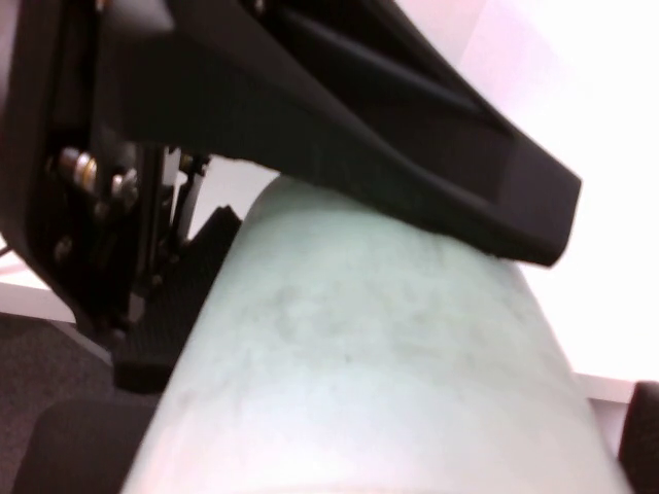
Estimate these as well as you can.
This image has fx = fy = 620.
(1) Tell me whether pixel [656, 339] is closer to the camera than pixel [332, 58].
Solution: no
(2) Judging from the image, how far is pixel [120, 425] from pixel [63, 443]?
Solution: Straight line: 4.4 cm.
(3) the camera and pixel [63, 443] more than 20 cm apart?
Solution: yes
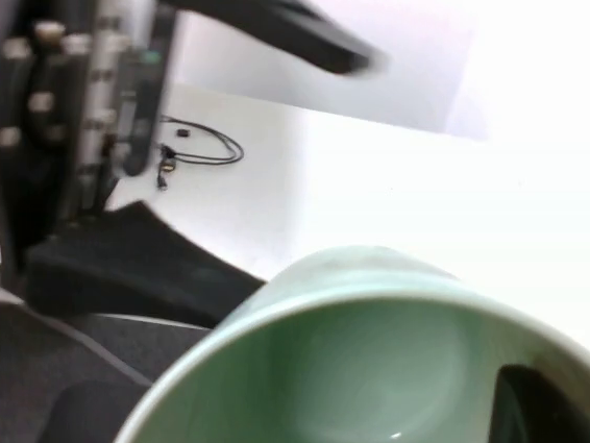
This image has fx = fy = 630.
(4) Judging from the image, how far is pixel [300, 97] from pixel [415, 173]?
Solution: Straight line: 17.9 cm.
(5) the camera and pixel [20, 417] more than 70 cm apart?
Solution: yes
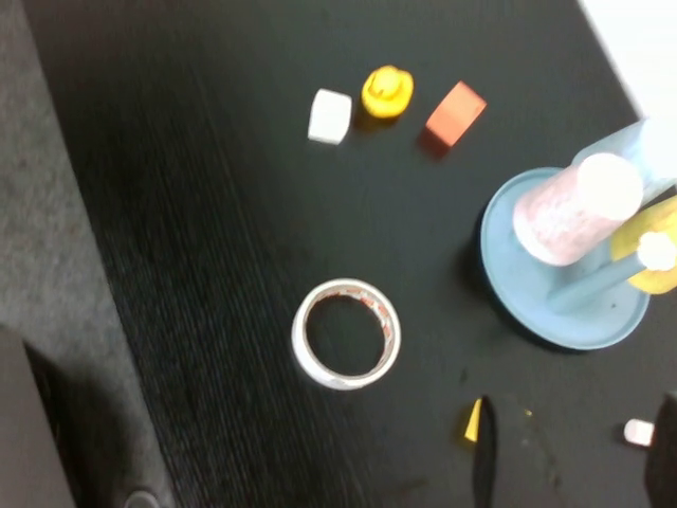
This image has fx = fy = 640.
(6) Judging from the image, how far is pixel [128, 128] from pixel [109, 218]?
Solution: Straight line: 8.7 cm.
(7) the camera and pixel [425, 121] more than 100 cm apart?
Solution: no
